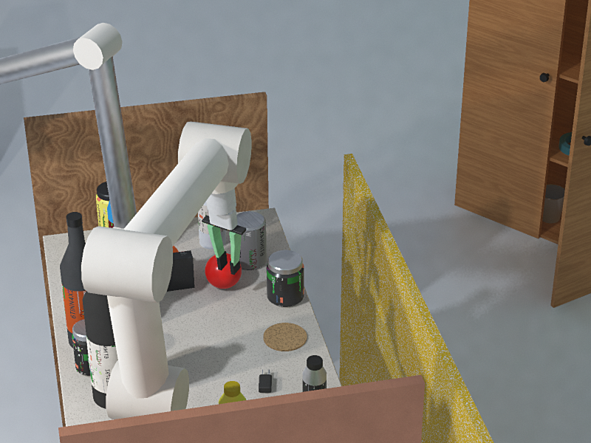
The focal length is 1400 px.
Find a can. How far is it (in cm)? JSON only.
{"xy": [253, 240], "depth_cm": 299.3}
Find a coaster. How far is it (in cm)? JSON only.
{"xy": [284, 337], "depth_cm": 284.0}
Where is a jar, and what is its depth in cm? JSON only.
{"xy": [285, 278], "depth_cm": 288.2}
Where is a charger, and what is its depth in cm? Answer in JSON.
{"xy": [265, 383], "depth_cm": 270.3}
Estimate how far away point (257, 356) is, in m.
2.794
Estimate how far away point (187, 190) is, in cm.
243.1
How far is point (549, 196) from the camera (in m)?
4.457
